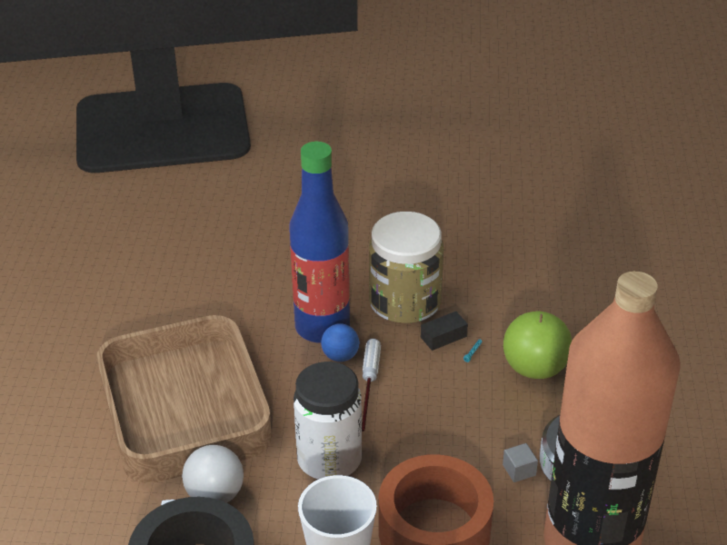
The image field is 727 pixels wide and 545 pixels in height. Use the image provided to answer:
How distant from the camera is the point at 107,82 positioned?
176.5 centimetres

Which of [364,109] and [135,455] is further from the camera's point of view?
[364,109]

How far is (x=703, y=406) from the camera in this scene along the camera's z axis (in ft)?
4.270

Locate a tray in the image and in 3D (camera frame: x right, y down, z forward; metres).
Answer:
[182,396], at (-0.185, 0.127, 1.312)

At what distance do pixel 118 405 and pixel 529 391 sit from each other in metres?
0.419

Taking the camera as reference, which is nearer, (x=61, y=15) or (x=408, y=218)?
(x=408, y=218)

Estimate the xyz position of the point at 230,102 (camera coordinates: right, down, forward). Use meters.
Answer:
(-0.177, -0.227, 1.708)

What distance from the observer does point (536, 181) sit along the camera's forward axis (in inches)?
62.57

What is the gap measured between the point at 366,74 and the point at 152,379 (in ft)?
2.069

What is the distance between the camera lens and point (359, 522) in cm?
113.6

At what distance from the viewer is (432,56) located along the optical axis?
5.940 ft

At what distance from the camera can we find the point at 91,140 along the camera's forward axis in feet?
5.392

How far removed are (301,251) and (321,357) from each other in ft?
0.420

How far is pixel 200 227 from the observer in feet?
5.000

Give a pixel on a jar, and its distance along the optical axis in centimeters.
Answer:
(328, 420), 117.1 centimeters

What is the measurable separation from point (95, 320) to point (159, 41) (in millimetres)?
389

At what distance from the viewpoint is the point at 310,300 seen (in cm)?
133.6

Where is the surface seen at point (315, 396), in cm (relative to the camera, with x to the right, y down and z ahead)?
(-4.3, 11.3, 116.7)
